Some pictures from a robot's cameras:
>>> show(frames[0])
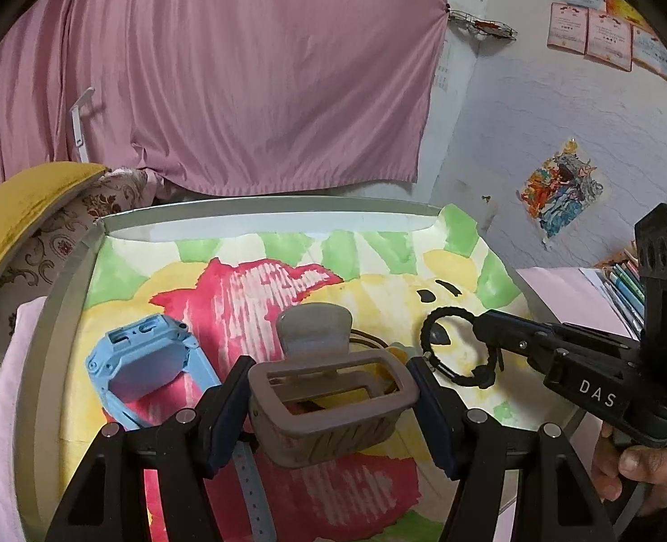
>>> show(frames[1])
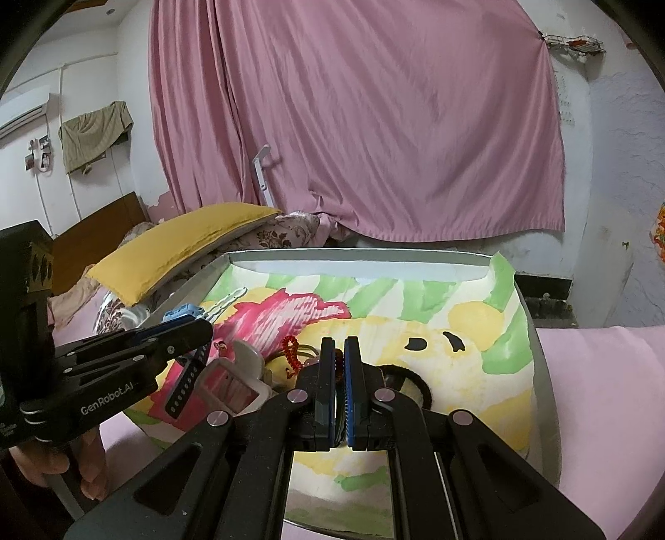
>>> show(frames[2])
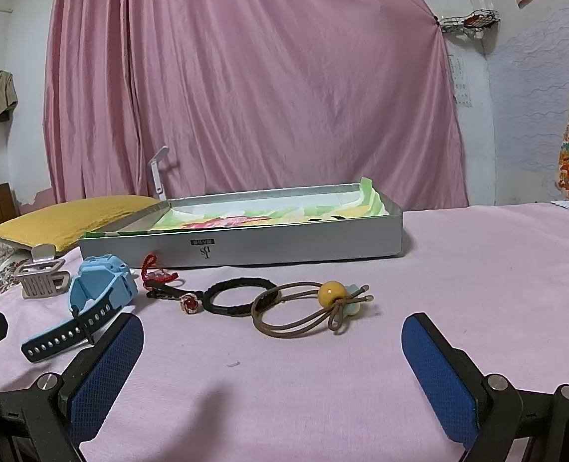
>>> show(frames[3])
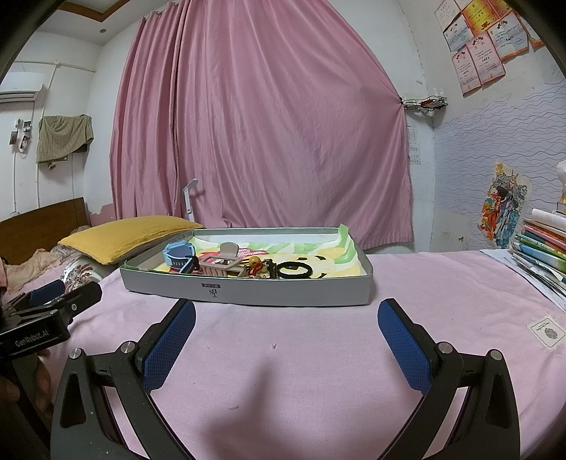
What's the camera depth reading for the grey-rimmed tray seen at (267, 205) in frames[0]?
9.1 inches

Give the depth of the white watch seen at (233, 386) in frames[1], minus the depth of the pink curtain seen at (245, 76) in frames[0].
-27.0 inches

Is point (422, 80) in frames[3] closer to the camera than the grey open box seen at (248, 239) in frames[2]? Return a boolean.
False

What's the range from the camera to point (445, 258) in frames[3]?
12.9 inches

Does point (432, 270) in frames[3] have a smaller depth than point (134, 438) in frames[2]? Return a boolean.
False

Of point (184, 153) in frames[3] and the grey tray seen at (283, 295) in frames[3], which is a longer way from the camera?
Point (184, 153) in frames[3]

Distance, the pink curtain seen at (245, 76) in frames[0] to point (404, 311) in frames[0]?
42.9 inches

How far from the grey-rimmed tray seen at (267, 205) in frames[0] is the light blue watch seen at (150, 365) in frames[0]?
6.6 inches

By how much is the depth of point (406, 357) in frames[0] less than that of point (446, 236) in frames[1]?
40.0 inches

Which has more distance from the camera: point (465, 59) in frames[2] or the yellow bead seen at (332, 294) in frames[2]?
Point (465, 59) in frames[2]

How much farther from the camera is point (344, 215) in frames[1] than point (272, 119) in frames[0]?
12.0 inches

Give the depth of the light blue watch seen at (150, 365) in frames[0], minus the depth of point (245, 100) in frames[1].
-39.9 inches

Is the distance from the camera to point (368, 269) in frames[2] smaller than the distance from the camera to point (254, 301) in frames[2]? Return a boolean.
False

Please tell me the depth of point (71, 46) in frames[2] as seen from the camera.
53.5 inches

